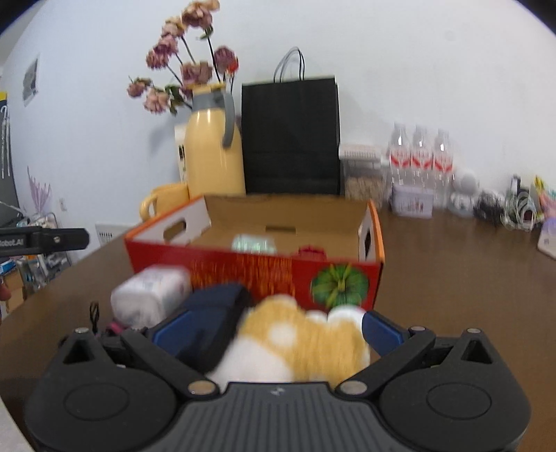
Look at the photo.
Question: What depth would a depth sensor at the camera report for the surface at [472, 119] (millimeters)? Digits only.
Answer: 506

Question: What depth would a depth sensor at the camera report for the surface at [271, 115] (millimeters)? Digits only.
Answer: 595

Question: What depth would a depth sensor at the camera report for the surface at [220, 146] (millimeters)? Digits only.
Answer: 522

